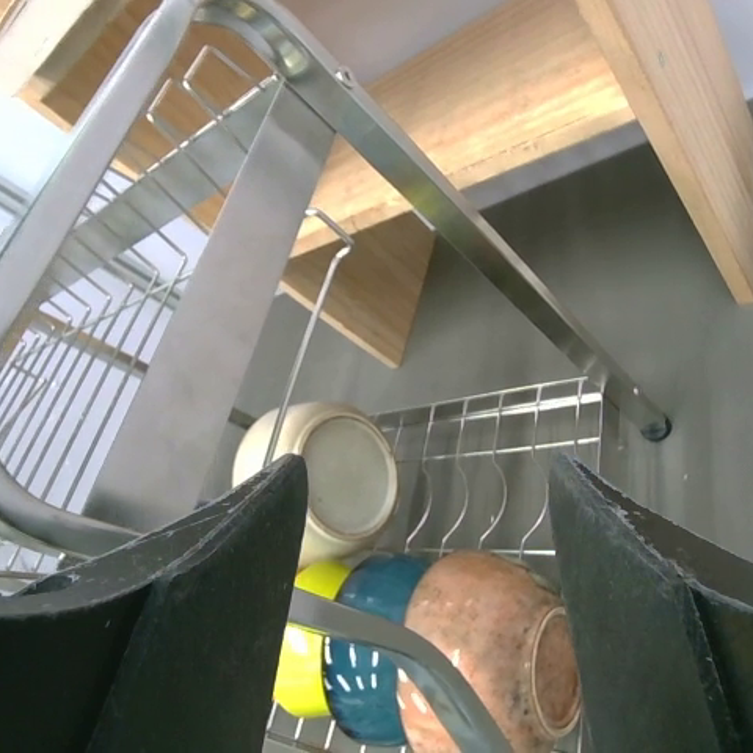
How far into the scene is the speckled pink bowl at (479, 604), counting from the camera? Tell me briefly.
Maybe 32.6 cm.
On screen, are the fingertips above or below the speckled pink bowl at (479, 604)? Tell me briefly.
In the 2D image, the fingertips are above the speckled pink bowl at (479, 604).
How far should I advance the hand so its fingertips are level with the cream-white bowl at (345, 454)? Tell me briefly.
20.2 cm from the fingertips.
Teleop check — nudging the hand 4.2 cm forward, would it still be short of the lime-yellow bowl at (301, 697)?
No
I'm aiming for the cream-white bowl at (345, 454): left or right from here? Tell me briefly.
Easy: left.
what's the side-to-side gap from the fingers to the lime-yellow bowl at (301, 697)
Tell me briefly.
9.2 cm to the left, more or less.
